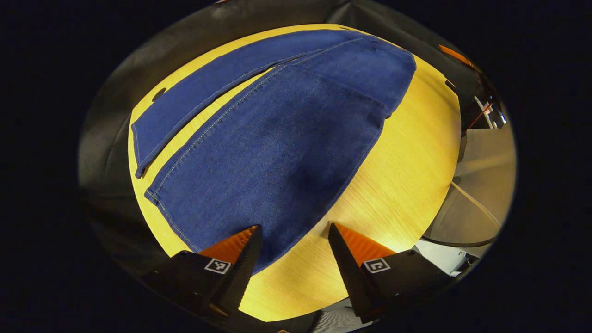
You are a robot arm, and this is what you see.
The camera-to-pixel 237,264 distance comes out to 7 centimetres.
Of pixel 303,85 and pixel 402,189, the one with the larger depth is pixel 303,85.
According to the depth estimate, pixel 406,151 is 15 centimetres from the camera.
